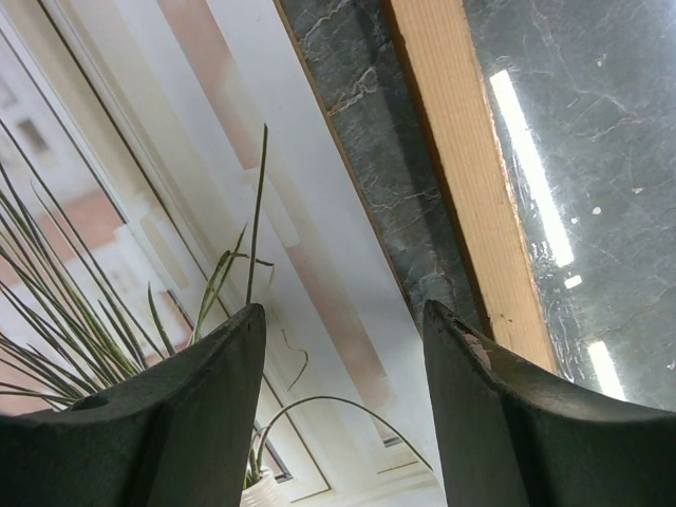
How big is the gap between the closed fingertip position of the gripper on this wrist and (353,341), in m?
0.02

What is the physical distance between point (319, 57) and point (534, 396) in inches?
4.02

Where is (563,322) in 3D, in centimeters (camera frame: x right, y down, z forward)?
(7.9, 2.4, 15.8)

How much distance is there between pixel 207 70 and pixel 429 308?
94 millimetres

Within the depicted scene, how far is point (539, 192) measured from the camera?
0.14 metres

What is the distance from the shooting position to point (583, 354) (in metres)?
0.16

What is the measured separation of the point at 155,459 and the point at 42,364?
0.13m

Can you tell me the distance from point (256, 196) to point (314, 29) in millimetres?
51

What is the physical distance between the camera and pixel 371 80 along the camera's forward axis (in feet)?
0.43

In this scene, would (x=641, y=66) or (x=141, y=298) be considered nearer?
(x=641, y=66)

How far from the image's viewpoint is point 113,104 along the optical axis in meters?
0.13

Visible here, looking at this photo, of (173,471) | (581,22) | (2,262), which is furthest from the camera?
(2,262)

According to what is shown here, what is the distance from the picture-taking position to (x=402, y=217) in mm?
144

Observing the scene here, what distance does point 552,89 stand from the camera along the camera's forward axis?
13.1 cm

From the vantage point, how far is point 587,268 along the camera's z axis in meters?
0.15

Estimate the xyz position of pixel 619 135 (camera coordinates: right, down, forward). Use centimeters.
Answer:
(8.5, -3.6, 13.5)

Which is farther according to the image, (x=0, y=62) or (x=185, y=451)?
(x=0, y=62)

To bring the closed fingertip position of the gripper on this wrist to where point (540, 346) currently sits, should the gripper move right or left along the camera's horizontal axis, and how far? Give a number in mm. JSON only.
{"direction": "right", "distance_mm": 62}

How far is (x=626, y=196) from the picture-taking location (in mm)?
142

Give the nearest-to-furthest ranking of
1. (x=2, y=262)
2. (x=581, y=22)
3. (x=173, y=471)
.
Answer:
(x=173, y=471)
(x=581, y=22)
(x=2, y=262)

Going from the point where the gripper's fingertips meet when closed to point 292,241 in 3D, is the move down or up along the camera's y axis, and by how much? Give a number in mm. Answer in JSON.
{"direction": "up", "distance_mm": 23}

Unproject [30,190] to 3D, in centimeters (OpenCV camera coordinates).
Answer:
(-9.4, -1.9, 14.0)

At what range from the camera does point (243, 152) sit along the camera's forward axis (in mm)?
136

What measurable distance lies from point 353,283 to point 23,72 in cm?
11.3

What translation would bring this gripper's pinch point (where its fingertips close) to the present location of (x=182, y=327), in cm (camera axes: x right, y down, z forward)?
(-5.5, 0.6, 0.8)

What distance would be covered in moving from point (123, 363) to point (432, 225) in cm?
11.7
